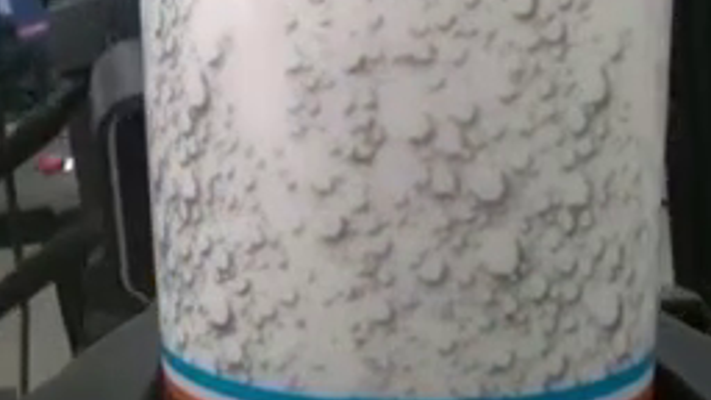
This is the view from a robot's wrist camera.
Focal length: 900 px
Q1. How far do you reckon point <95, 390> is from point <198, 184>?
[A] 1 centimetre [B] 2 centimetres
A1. [B] 2 centimetres

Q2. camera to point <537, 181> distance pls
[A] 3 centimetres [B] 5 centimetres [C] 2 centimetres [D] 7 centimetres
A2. [D] 7 centimetres

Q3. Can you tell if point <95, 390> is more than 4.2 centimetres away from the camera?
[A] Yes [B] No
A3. [A] Yes

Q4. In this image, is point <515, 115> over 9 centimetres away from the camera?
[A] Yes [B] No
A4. [B] No

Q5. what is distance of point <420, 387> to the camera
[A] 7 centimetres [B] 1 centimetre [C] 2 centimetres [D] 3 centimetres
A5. [A] 7 centimetres

